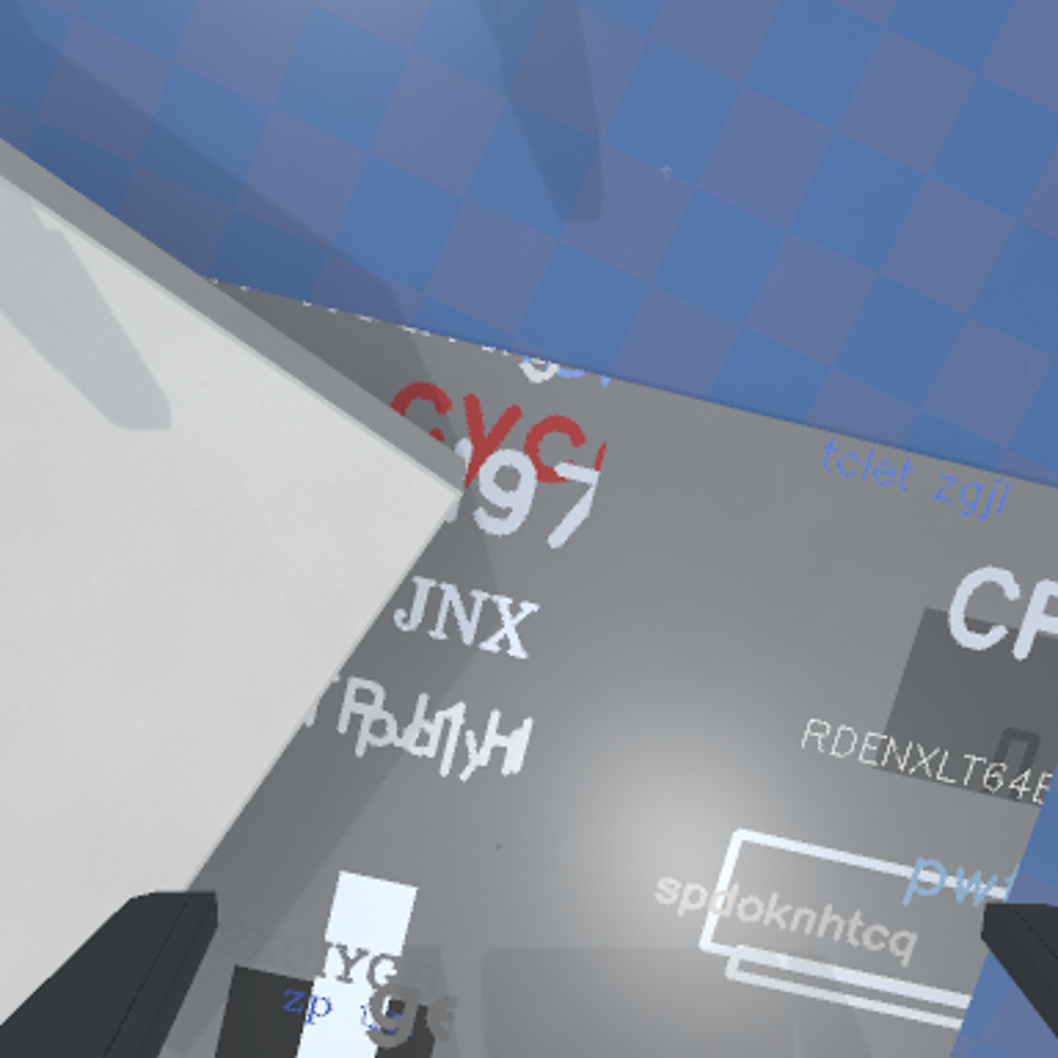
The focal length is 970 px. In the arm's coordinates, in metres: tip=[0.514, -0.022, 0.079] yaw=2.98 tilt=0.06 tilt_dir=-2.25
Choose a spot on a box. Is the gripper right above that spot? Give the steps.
Box: at (37, 549)
Spot straight below the gripper: (529, 607)
Gap right in the image: about -0.085 m
Gap up in the image: about 0.025 m
Image right, in the arm's axes = (cos(yaw), sin(yaw)) = (cos(2.98), sin(2.98)) = (-0.987, 0.161)
Image up, in the arm's axes = (-sin(yaw), cos(yaw)) = (-0.161, -0.987)
Move = gap right * image right + gap up * image up = -0.085 * (-0.987, 0.161) + 0.025 * (-0.161, -0.987) = (0.080, -0.038) m
Target = tip + move = (0.514, -0.022) + (0.080, -0.038) = (0.594, -0.060) m
Distance to move = sqrt(0.080^2 + (-0.038)^2) = 0.089 m
Lined up (within 0.02 m)? 0.089 >= 0.02, so no
